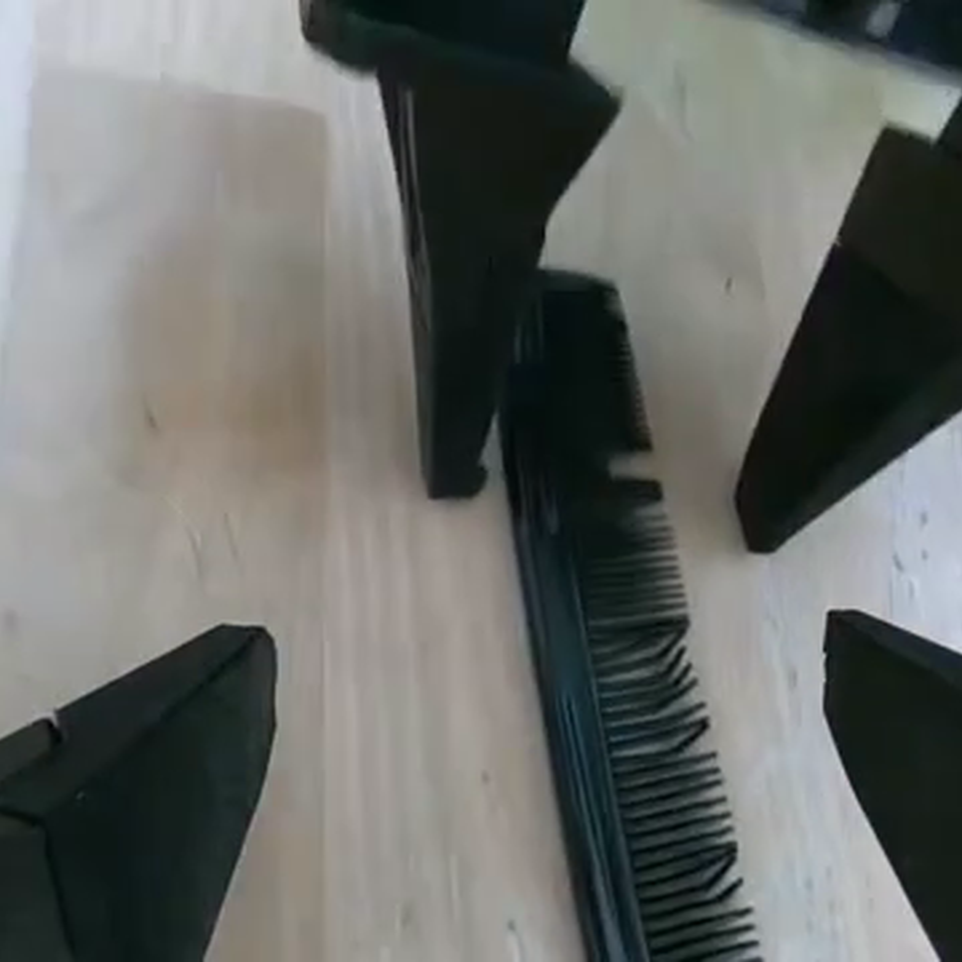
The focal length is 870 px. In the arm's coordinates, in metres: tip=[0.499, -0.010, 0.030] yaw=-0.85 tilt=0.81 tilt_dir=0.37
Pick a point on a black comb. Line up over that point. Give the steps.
Black comb: at (599, 672)
Going straight down, the gripper lands at: (460, 686)
Gap right in the picture ≈ 0.025 m
Gap up in the picture ≈ 0.004 m
Picture right, in the arm's axes = (cos(yaw), sin(yaw)) = (cos(-0.85), sin(-0.85)) = (0.660, -0.751)
Picture up, in the arm's axes = (-sin(yaw), cos(yaw)) = (0.751, 0.660)
Move = gap right × picture right + gap up × picture up = 0.025 × (0.660, -0.751) + 0.004 × (0.751, 0.660) = (0.020, -0.016) m
Target = tip + move = (0.499, -0.010) + (0.020, -0.016) = (0.519, -0.026) m
Distance to move = √(0.020² + (-0.016)²) = 0.026 m
Lined up already (within 0.02 m)? 0.026 ≥ 0.02, so no
